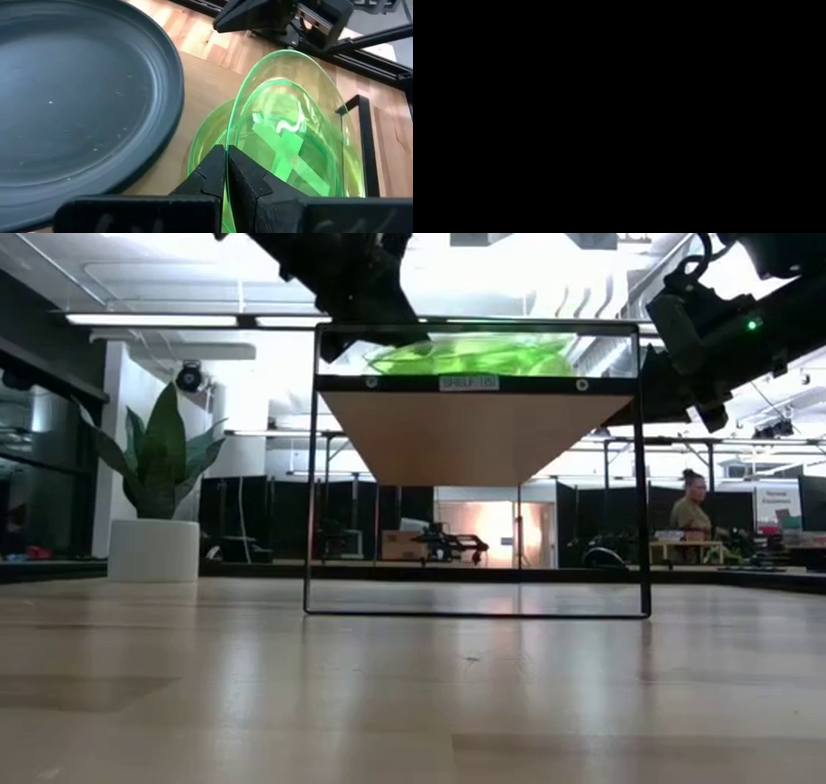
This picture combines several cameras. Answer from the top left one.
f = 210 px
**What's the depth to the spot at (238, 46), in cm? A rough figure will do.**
around 47cm

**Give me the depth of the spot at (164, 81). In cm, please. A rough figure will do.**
around 17cm

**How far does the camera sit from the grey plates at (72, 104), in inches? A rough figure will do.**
around 6in

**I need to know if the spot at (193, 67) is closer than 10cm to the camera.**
no

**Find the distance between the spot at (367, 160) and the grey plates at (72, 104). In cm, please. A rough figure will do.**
around 24cm

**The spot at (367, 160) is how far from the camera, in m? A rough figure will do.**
around 0.17m

